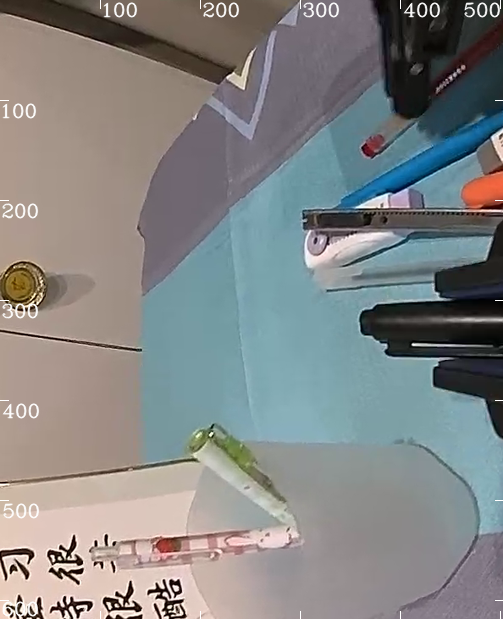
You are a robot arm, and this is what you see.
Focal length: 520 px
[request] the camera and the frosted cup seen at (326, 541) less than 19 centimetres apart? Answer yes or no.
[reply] Yes.
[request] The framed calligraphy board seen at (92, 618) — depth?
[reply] 27 centimetres.
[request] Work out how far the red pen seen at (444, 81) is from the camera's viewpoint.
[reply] 23 centimetres.
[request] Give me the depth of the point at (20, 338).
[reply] 61 centimetres.
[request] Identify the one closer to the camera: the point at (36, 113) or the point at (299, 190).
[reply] The point at (299, 190).
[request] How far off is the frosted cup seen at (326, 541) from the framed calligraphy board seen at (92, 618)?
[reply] 22 centimetres.
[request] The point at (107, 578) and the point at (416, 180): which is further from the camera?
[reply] The point at (107, 578).
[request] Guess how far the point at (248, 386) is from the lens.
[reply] 34 centimetres.
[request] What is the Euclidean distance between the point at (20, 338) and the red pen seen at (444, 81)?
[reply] 56 centimetres.
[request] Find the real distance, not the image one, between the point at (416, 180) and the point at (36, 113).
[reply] 66 centimetres.
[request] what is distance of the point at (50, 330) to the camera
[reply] 64 centimetres.
